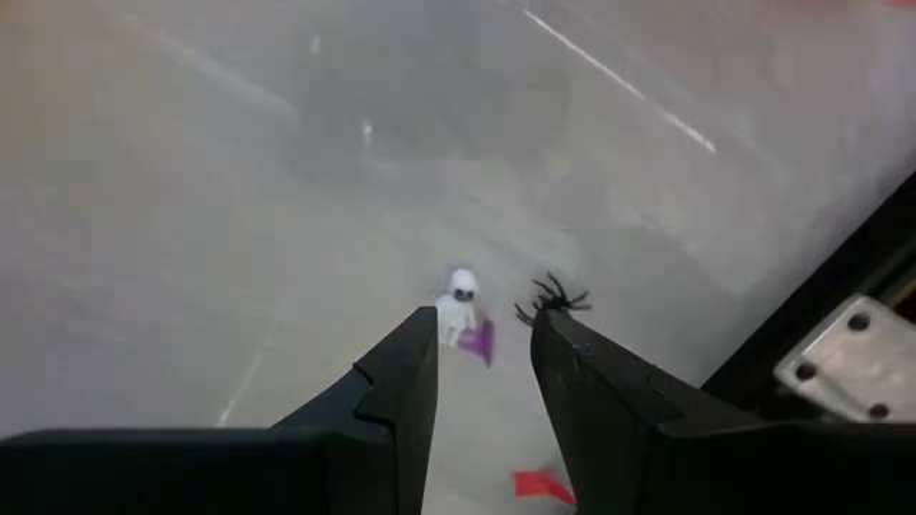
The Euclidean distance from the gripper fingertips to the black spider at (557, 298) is 10 cm.
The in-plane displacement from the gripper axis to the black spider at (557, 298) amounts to 3 cm right and 3 cm down.
